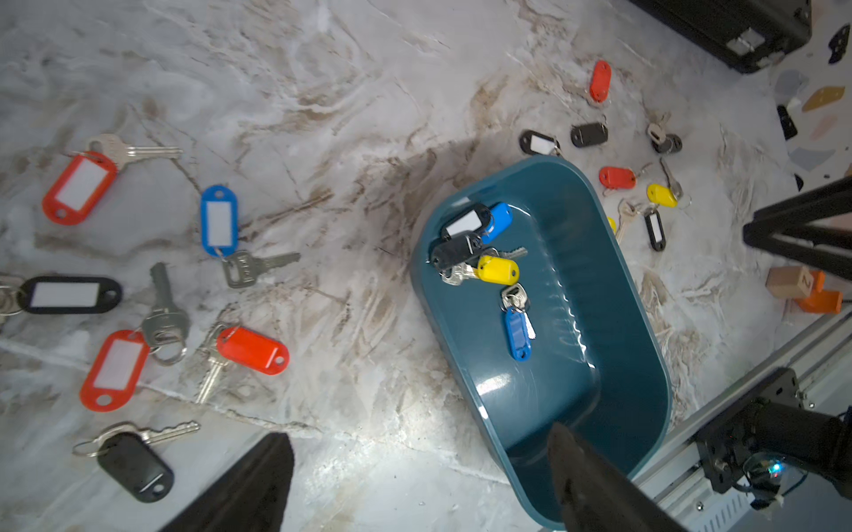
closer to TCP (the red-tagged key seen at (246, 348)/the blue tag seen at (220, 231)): red-tagged key
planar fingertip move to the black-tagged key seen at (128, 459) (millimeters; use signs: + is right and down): -185, 93
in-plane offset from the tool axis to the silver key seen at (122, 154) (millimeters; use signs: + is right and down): -199, -67
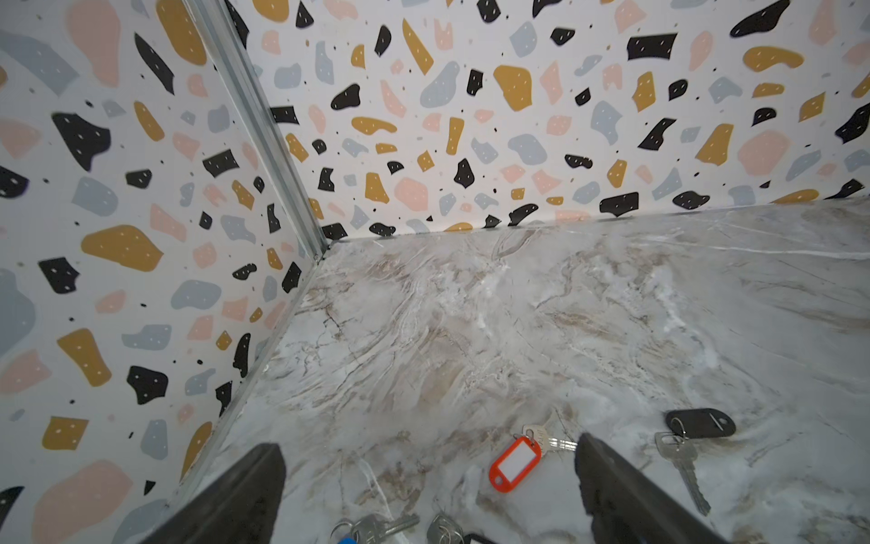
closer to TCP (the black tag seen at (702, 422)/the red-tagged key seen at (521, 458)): red-tagged key
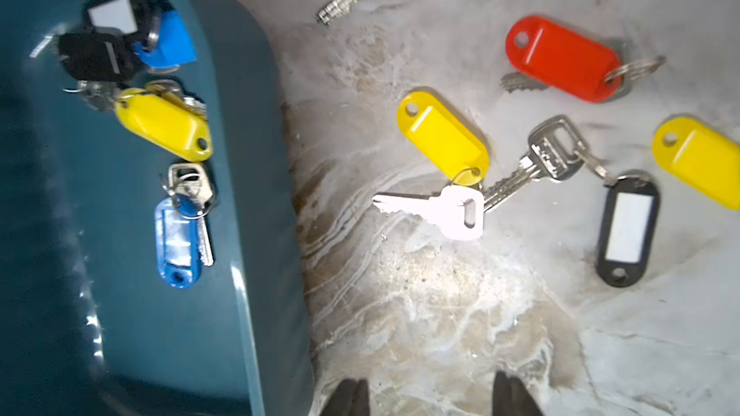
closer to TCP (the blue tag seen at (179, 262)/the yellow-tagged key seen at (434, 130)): yellow-tagged key
